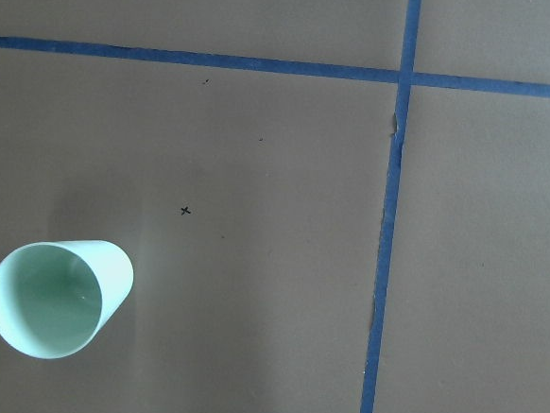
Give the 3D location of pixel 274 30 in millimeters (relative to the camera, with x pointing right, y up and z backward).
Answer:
(0, 141, -347)

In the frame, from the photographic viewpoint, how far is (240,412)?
367 mm

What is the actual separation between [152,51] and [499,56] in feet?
0.905

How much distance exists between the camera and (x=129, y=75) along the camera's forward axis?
35.4 cm

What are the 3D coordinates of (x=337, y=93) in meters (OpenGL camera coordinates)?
(0.050, 0.091, -0.348)

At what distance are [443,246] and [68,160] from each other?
0.314m

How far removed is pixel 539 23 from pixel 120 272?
37.7cm

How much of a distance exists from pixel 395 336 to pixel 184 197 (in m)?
0.207

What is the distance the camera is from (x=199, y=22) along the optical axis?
349 mm

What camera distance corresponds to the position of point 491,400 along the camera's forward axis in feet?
1.175

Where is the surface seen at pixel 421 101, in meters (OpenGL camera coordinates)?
(0.117, 0.083, -0.346)

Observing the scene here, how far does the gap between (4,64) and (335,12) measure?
27.4cm

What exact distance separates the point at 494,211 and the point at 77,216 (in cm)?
34.0

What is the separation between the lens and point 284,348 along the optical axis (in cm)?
36.3

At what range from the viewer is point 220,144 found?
1.163 feet

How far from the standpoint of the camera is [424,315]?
0.356 metres

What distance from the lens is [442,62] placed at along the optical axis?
34.3 cm

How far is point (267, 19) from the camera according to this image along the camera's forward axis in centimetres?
34.7
